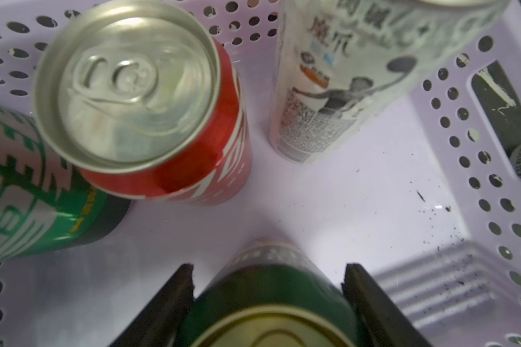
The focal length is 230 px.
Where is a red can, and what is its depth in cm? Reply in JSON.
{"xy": [151, 107], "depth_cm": 6.7}
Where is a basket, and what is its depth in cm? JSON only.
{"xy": [517, 230], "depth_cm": 14.4}
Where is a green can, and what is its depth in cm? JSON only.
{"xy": [7, 188], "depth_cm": 8.2}
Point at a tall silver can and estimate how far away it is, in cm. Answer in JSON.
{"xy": [359, 65], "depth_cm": 5.8}
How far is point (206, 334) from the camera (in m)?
0.06
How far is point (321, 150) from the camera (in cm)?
13.0
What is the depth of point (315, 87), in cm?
7.4
